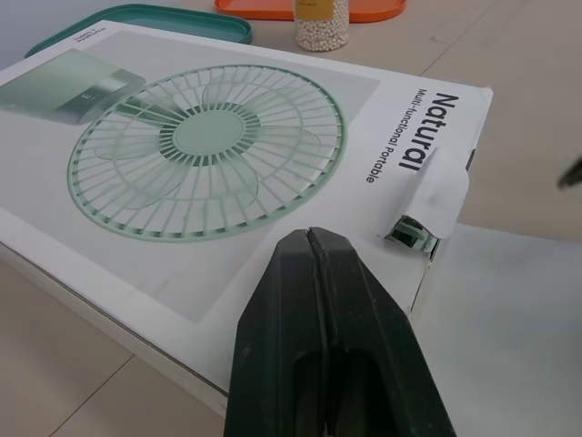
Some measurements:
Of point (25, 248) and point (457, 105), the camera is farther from point (457, 105).
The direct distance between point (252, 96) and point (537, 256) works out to 16.7 cm.
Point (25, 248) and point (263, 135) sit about 8.9 cm from each other.
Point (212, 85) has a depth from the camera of 16.8 cm.
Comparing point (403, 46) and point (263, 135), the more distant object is point (403, 46).
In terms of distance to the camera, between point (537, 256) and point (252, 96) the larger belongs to point (537, 256).
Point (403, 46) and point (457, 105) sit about 22.8 cm from each other.
